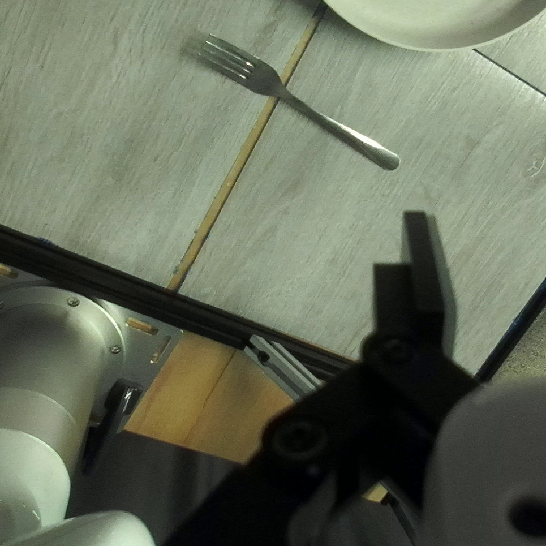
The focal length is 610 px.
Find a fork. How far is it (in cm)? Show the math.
Pixel: (234, 63)
Opposite edges: (202, 44), (399, 159)
Span in pixels = sqrt((399 - 202)^2 + (159 - 44)^2) = 228 px
True span ≈ 17.8 cm
Depth = focal length * true span / span in pixels = 610 * 17.8 / 228 = 47.6 cm
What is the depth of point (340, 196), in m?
0.516
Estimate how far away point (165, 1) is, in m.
0.430
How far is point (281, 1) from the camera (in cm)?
44.4
